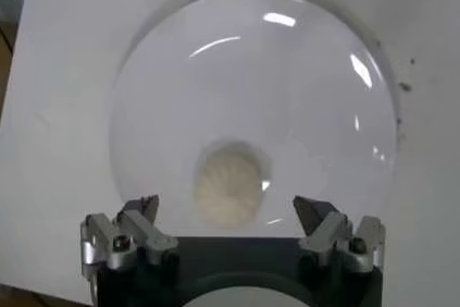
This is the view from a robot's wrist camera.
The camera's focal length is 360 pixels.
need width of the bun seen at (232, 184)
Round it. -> about 7 centimetres
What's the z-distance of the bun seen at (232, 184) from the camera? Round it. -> about 38 centimetres
